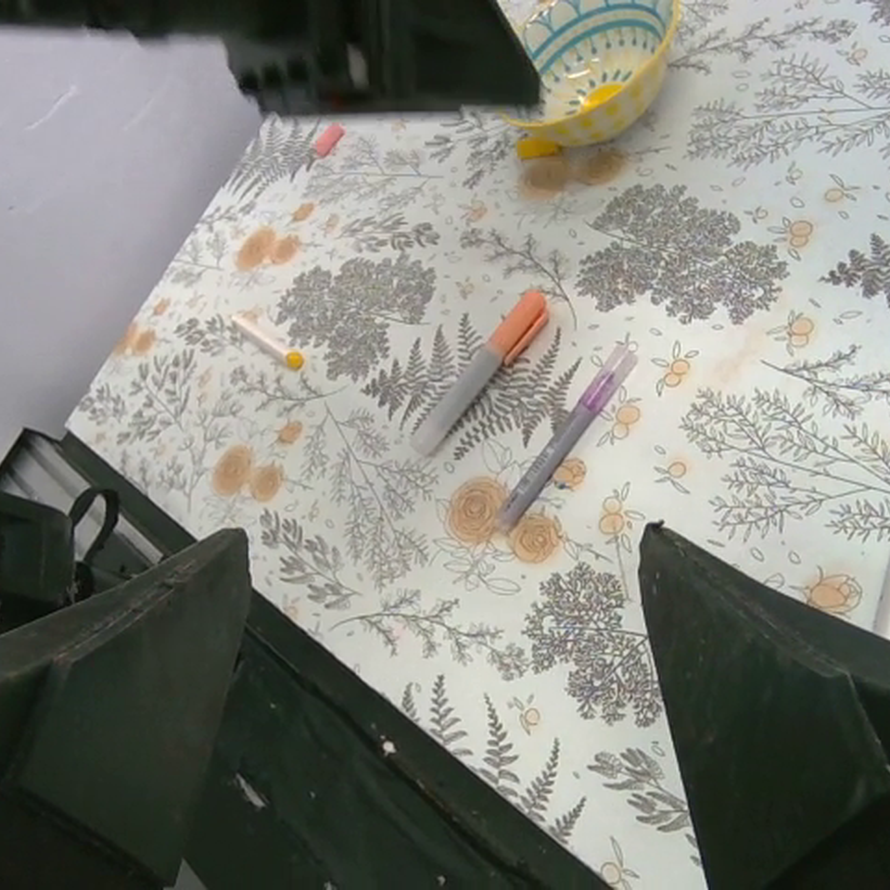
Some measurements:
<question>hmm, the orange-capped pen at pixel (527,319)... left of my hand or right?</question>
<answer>Easy: right.</answer>
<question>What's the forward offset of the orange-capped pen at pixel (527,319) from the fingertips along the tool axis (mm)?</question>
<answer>253 millimeters more.</answer>
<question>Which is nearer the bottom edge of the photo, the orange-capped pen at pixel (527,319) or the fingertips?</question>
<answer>The fingertips are closer to the bottom edge than the orange-capped pen at pixel (527,319).</answer>
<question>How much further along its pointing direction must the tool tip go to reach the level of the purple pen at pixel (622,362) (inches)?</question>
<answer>Around 8.5 inches forward.</answer>
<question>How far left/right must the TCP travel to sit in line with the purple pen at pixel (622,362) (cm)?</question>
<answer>Looks like 9.5 centimeters right.</answer>
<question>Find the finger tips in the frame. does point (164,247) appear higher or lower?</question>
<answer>In the frame, point (164,247) appears higher than the finger tips.</answer>
